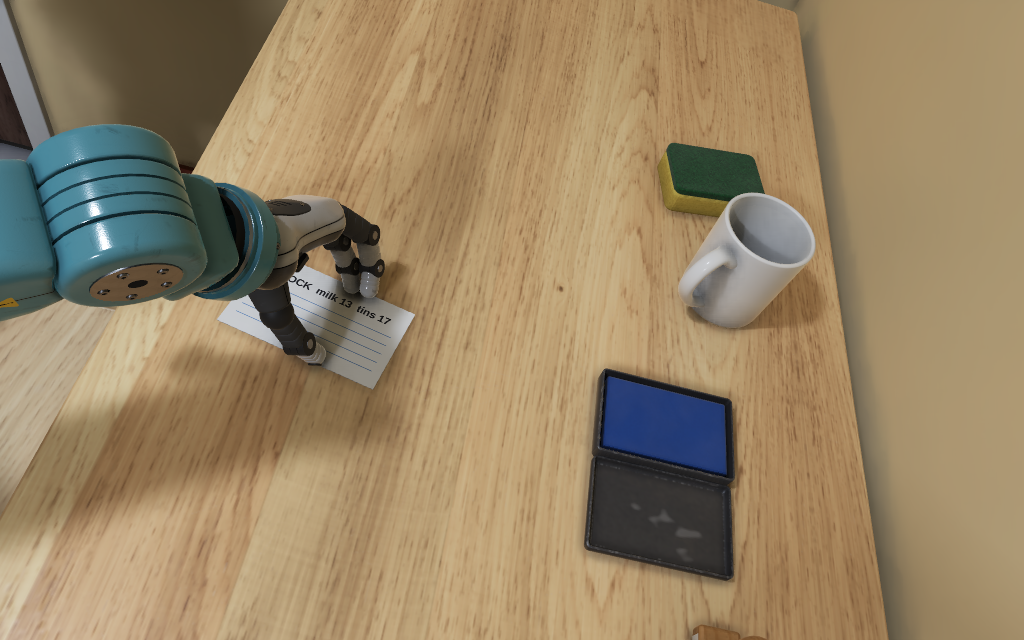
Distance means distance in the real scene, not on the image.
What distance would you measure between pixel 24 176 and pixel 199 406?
228 millimetres

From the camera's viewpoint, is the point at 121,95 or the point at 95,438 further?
the point at 121,95

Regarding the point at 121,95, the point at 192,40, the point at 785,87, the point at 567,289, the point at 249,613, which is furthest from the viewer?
the point at 121,95

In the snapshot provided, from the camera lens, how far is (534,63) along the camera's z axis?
2.707 ft

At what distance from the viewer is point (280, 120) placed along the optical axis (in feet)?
2.269

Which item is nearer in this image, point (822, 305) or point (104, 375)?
point (104, 375)

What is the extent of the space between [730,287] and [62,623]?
52.2cm

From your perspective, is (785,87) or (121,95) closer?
(785,87)

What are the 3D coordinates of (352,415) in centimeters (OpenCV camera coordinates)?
(-11.5, 6.9, 54.8)

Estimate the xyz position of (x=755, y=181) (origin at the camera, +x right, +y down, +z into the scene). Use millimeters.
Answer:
(241, -137, 750)

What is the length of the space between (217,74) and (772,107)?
0.950 meters

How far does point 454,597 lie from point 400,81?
0.501 meters

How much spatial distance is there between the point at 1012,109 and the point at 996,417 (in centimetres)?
24.6

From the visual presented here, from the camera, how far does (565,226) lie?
70.1cm

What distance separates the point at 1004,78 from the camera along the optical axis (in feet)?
1.999

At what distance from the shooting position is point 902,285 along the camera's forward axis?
0.674 metres

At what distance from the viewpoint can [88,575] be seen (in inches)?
17.79

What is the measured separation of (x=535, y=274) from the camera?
2.168 feet

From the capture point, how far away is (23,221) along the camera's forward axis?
0.325m

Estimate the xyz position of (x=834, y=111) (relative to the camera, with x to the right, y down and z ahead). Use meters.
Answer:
(0.377, -0.243, 0.887)

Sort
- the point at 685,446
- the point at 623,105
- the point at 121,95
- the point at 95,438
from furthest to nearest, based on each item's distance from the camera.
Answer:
the point at 121,95
the point at 623,105
the point at 685,446
the point at 95,438

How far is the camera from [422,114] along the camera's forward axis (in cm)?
74.0

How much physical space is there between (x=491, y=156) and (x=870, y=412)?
418 mm
